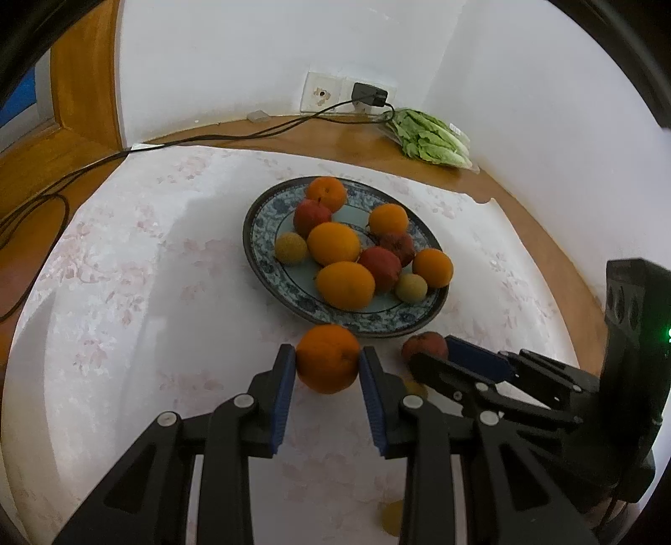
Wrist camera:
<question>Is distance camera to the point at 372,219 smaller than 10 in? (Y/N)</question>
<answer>Y</answer>
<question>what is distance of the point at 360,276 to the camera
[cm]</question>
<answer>16.1 cm</answer>
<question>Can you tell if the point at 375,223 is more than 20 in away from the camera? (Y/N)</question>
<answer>N</answer>
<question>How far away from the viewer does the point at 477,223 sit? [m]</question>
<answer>0.317 m</answer>
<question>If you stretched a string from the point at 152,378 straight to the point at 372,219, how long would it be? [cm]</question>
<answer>20.6 cm</answer>
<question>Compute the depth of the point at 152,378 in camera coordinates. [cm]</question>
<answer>12.1 cm</answer>
